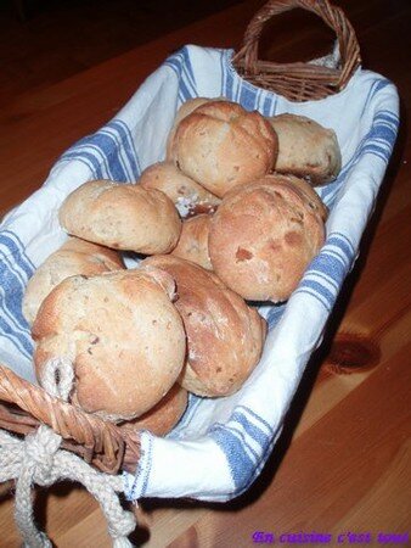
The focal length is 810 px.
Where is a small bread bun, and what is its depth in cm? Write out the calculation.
Location: (113, 339)
Edges: (57, 285), (167, 391)
Apparent size = √((167 - 57)² + (391 - 285)²) = 153 px
Physical size ≈ 8.0 cm
Depth = focal length · physical size / apparent size = 810 · 8.0 / 153 = 42.4 cm
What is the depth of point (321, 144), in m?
0.60
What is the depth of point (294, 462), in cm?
51.2
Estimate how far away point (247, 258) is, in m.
0.51
